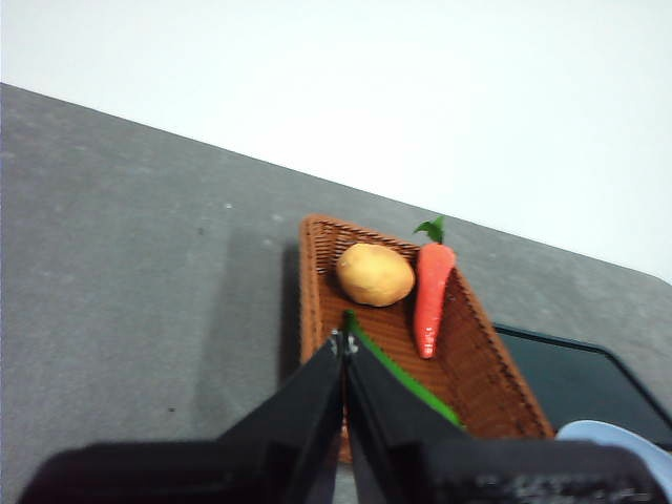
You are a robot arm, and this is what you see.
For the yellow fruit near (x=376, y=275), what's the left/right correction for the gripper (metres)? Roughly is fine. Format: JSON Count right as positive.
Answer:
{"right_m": 0.03}
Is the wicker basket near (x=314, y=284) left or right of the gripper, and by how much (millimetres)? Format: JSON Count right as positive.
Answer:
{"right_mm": -25}
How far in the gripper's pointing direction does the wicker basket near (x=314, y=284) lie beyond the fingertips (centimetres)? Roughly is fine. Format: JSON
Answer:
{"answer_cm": 26}
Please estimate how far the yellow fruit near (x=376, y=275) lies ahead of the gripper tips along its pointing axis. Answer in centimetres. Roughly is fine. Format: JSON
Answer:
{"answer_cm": 30}
